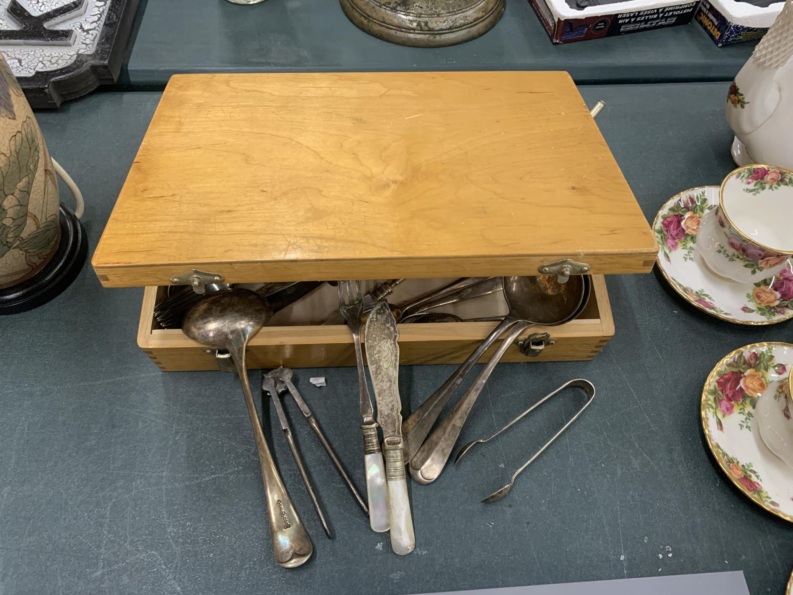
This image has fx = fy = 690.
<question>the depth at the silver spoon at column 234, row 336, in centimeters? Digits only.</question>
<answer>47.7</answer>
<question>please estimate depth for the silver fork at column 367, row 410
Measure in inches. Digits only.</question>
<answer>18.0</answer>
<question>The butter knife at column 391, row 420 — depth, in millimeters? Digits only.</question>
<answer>454</answer>
